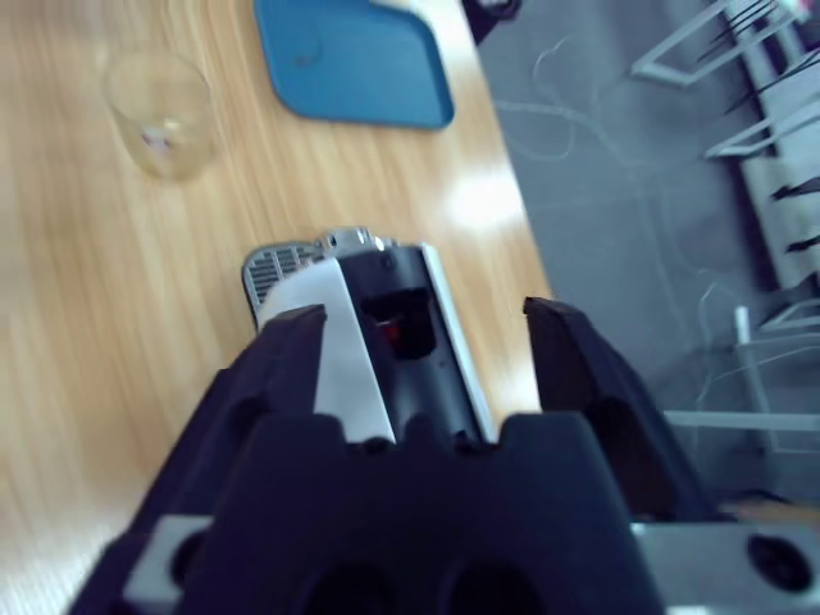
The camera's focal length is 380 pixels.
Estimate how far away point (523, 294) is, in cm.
54.1
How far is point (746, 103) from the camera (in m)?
3.201
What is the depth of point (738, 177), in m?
2.888
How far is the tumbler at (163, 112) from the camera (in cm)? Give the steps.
Actual size ≈ 13.0 cm
Edges: (143, 50), (186, 179)
Apparent size = √((186 − 143)² + (179 − 50)²) = 136 px
Distance = focal length × actual size ÷ apparent size = 380 × 13.0 ÷ 136 = 36.3 cm
